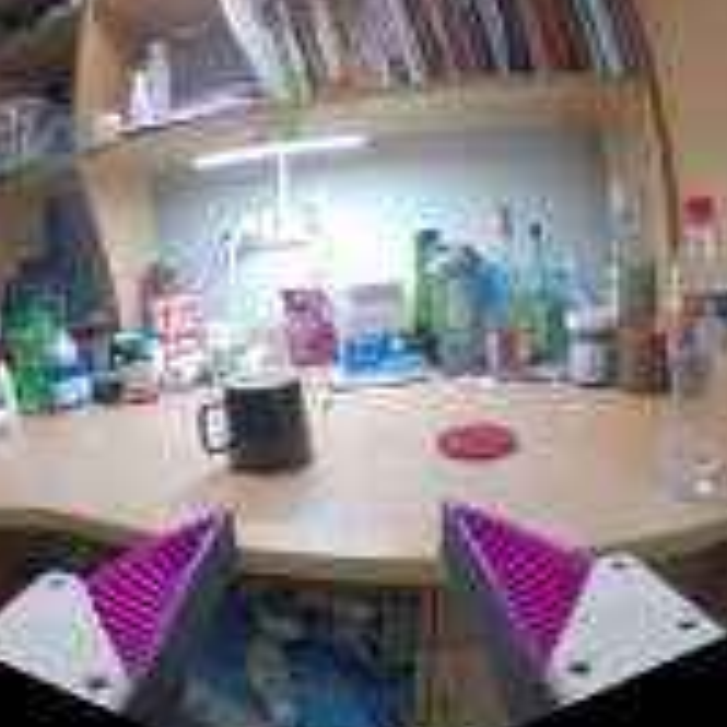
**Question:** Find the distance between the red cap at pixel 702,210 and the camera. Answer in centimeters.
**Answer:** 30.1 centimeters

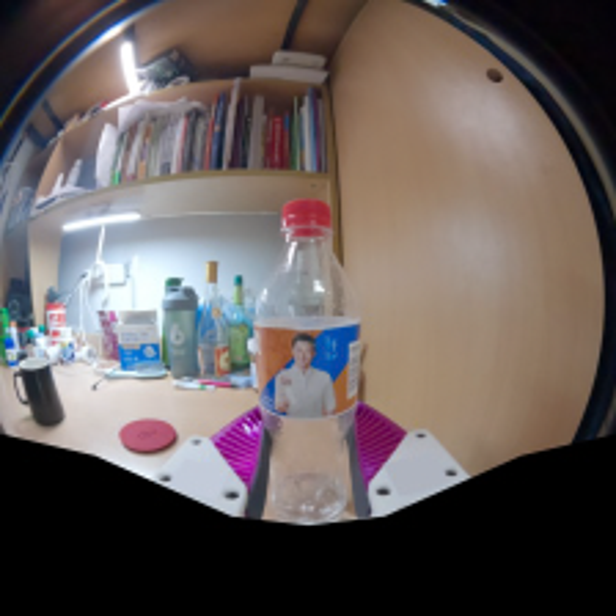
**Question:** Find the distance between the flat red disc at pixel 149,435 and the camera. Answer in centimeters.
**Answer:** 23.9 centimeters

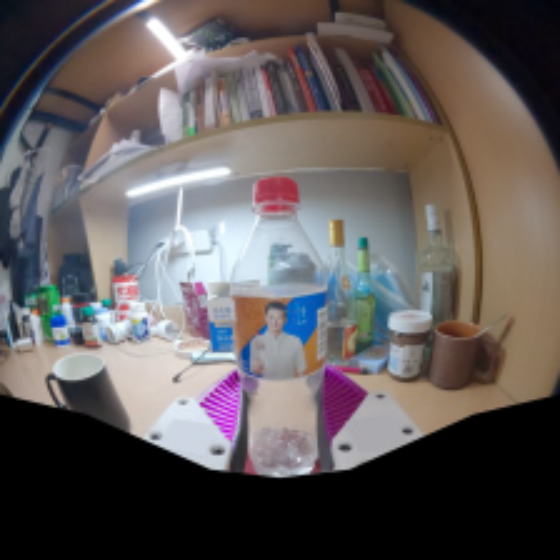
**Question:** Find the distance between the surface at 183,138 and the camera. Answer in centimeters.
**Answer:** 34.6 centimeters

